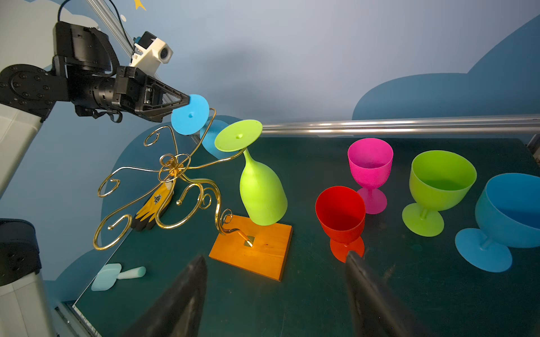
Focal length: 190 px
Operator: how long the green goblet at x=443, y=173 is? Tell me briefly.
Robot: Roughly 18.1 cm at its longest.
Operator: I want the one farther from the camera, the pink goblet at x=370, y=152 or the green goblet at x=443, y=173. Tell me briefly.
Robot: the pink goblet
